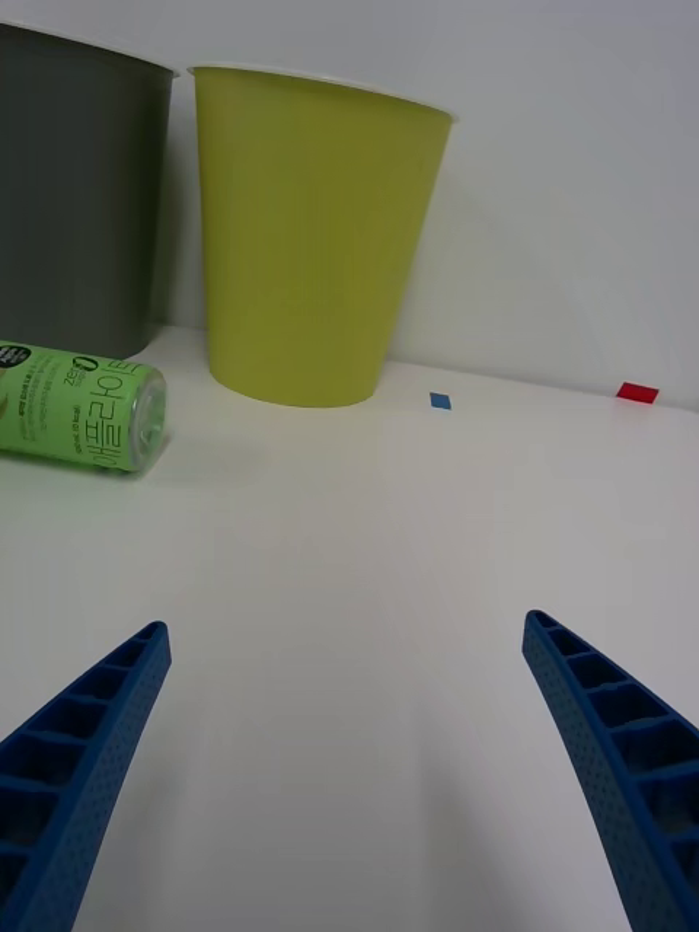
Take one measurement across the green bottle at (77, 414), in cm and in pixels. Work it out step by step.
True size ≈ 6.1 cm
Opposite edges: (70, 460), (87, 355)
Size in pixels = √((87 − 70)² + (460 − 355)²) = 106 px
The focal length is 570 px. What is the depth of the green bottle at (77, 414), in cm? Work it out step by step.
Depth = focal length × true size / size in pixels = 570 × 6.1 / 106 = 32.8 cm
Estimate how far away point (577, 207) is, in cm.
55.9
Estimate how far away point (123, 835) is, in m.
0.170
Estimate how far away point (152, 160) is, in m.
0.451
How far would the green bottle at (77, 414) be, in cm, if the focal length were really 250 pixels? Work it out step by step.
Depth = focal length × true size / size in pixels = 250 × 6.1 / 106 = 14.4 cm
